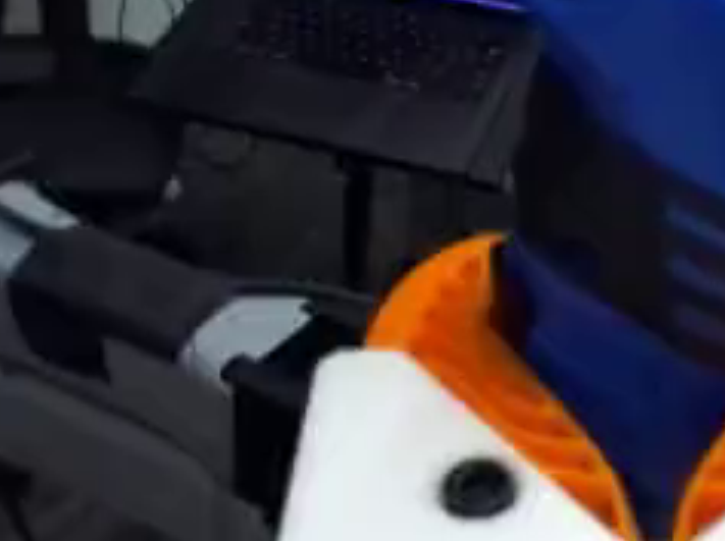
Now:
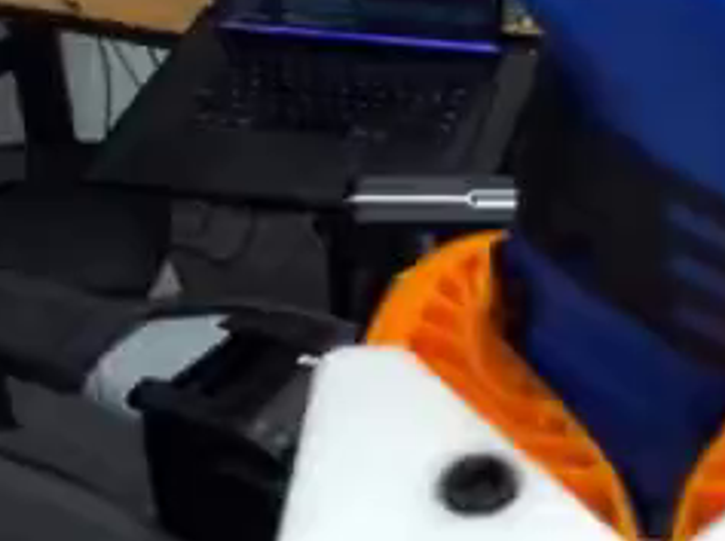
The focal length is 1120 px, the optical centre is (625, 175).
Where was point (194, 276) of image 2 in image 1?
[195, 179]
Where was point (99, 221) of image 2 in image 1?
[113, 123]
